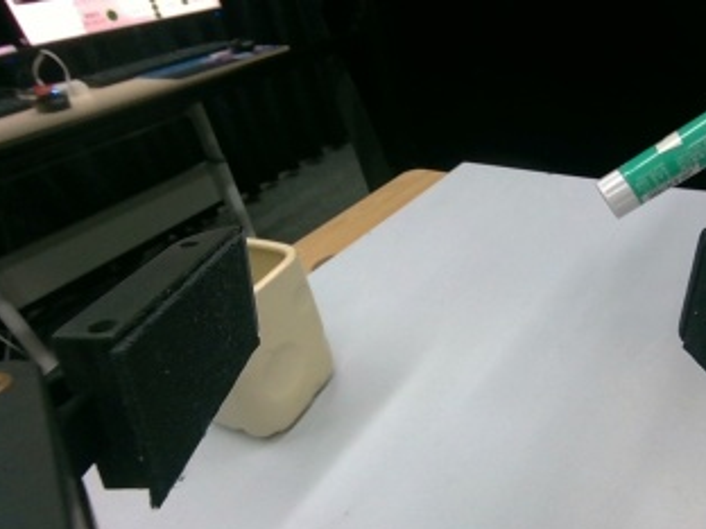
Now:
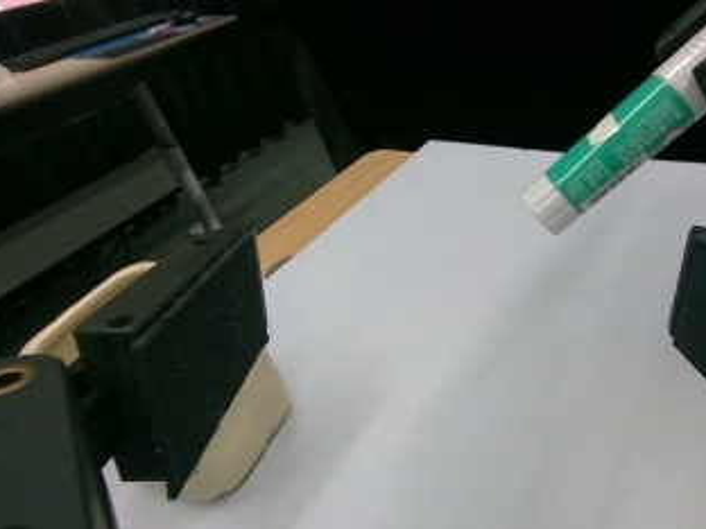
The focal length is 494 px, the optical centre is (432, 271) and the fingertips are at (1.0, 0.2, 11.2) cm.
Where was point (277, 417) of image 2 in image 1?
[323, 377]
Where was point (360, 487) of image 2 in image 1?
[393, 435]
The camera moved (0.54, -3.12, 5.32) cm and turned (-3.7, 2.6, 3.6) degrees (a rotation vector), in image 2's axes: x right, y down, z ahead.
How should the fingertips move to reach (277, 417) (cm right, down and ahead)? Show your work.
Same point in image 1: (323, 377)
Lens distortion: small
With the camera's turn undone = (323, 377) rotated by (3.7, -2.6, -3.6) degrees = (307, 352)
Parallax in y = 352 - 417 = -65 px
Pixels from centre = 352 - 271 = 81 px
Depth = (focal length * move down - pixels from centre * move ahead) / parallax = (494 * (-3.12) - 81 * 5.32) / (-65) = (-1541.28 - 430.92) / (-65) = -1972.2 / (-65) = 30.3 cm
Right of the camera = (x - centre x) * depth / focal length = (277 - 432) * 30.3 / 494 = -9.5 cm
Down from the camera = (y - centre y) * depth / focal length = (417 - 271) * 30.3 / 494 = 9.0 cm
Offset = (right, down, depth) - fingertips = (-9.5, 9.0, 30.3) - (1.0, 0.2, 11.2) = (-10.5, 8.8, 19.1) cm
Between the fingers? no
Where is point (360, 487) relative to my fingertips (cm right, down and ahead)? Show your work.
Same point in image 1: (393, 435)
Lens distortion: small
With the camera's turn undone = (393, 435) rotated by (3.7, -2.6, -3.6) degrees = (381, 404)
Parallax in y = 404 - 487 = -83 px
Pixels from centre = 404 - 271 = 133 px
Depth = (focal length * move down - pixels from centre * move ahead) / parallax = (494 * (-3.12) - 133 * 5.32) / (-83) = (-1541.28 - 707.56) / (-83) = -2248.84 / (-83) = 27.1 cm
Right of the camera = (x - centre x) * depth / focal length = (360 - 432) * 27.1 / 494 = -3.9 cm
Down from the camera = (y - centre y) * depth / focal length = (487 - 271) * 27.1 / 494 = 11.8 cm
Offset = (right, down, depth) - fingertips = (-3.9, 11.8, 27.1) - (1.0, 0.2, 11.2) = (-4.9, 11.6, 15.9) cm
Between the fingers? no
